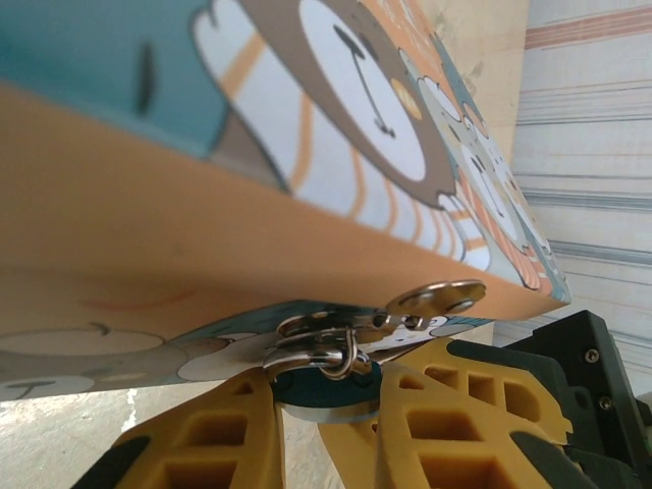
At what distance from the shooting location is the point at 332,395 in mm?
83

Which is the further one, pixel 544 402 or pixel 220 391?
pixel 544 402

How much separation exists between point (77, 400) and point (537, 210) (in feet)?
2.009

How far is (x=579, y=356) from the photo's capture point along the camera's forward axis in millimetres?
136

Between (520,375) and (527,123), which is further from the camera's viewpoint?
(527,123)

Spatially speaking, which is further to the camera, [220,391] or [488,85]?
[488,85]

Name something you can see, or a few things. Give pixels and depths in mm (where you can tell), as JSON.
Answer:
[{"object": "tin box", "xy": [153, 245]}, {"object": "blue padlock", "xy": [316, 390], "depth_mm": 83}]

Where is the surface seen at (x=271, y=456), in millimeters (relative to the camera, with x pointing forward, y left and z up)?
(60, 8, -33)

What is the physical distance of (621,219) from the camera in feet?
1.724

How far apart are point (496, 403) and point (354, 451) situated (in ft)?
0.142

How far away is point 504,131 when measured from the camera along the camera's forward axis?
0.496 meters

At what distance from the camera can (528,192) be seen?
23.23 inches

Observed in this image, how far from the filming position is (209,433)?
0.236 ft

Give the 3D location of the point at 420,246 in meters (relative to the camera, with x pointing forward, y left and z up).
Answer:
(0.050, -0.012, -0.001)

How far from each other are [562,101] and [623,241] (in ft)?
0.687

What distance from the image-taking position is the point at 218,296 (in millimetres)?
54

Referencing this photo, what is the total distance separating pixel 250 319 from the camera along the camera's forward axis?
65 millimetres
